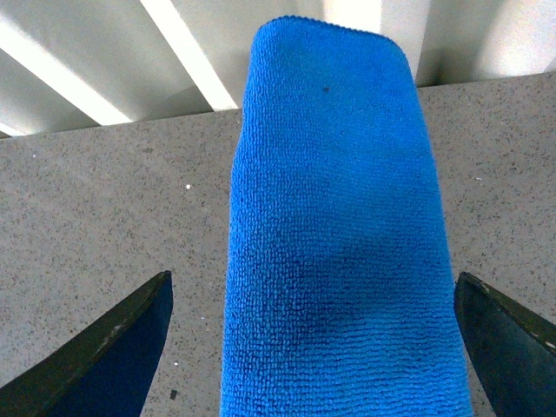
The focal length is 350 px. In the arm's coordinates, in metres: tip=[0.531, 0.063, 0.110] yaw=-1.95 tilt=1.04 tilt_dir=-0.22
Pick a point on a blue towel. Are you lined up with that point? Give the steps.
Blue towel: pixel (340, 326)
Where the gripper would land if lowered straight down: (323, 313)
Error right in the picture ≈ 0.006 m
Error up in the picture ≈ -0.004 m
Picture right, in the arm's axes = (cos(yaw), sin(yaw)) = (cos(-1.95), sin(-1.95)) = (-0.370, -0.929)
Picture up, in the arm's axes = (-sin(yaw), cos(yaw)) = (0.929, -0.370)
Move = error right × picture right + error up × picture up = 0.006 × (-0.370, -0.929) + (-0.004) × (0.929, -0.370) = (-0.006, -0.004) m
New position = tip + move = (0.531, 0.063) + (-0.006, -0.004) = (0.525, 0.059) m
Distance to move = √((-0.006)² + (-0.004)²) = 0.007 m
Lined up (within 0.02 m)? 0.007 < 0.02, so yes
